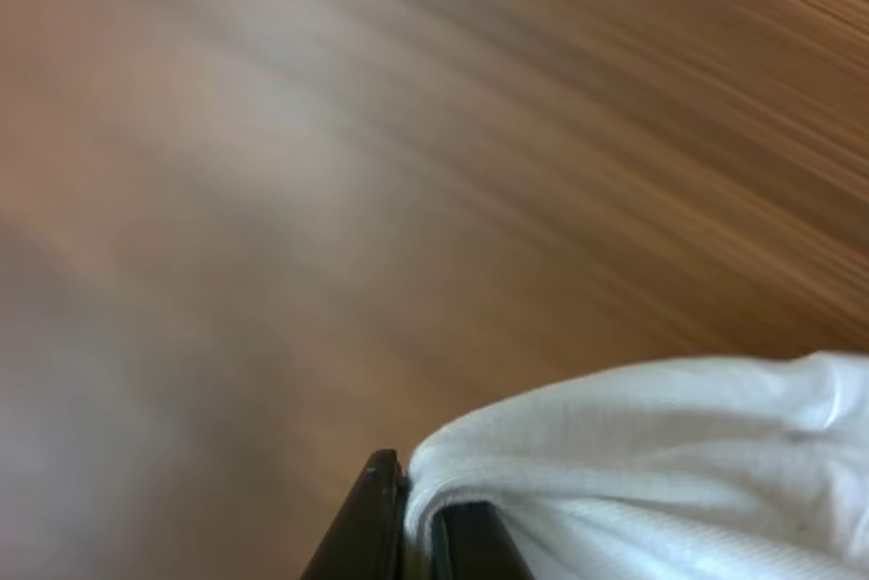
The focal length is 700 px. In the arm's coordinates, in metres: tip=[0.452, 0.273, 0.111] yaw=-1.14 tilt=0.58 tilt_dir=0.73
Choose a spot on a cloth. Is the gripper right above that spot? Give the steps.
Cloth: at (829, 484)
Where the gripper would land: (505, 389)
Offset right in the picture ≈ 0.085 m
Offset up in the picture ≈ -0.020 m
Picture right, in the arm's axes = (cos(yaw), sin(yaw)) = (cos(-1.14), sin(-1.14)) = (0.418, -0.909)
Picture up, in the arm's axes = (-sin(yaw), cos(yaw)) = (0.909, 0.418)
Move = offset right * picture right + offset up * picture up = 0.085 * (0.418, -0.909) + (-0.020) * (0.909, 0.418) = (0.017, -0.086) m
Goal = tip + move = (0.452, 0.273) + (0.017, -0.086) = (0.469, 0.187) m
Distance to move = sqrt(0.017^2 + (-0.086)^2) = 0.088 m
Lined up (within 0.02 m)? 0.088 >= 0.02, so no
